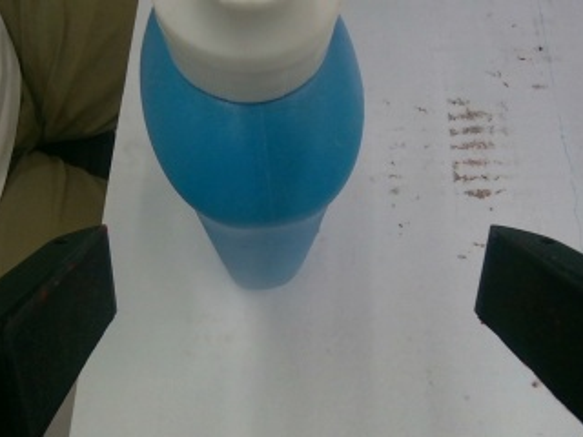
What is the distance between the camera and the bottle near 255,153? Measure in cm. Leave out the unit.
8.0
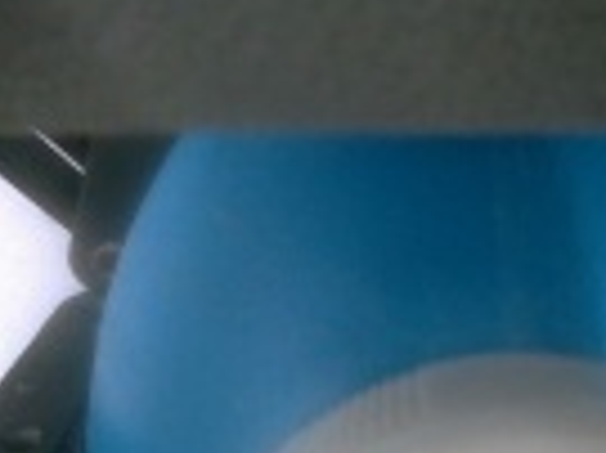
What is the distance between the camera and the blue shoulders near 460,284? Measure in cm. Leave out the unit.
8.0
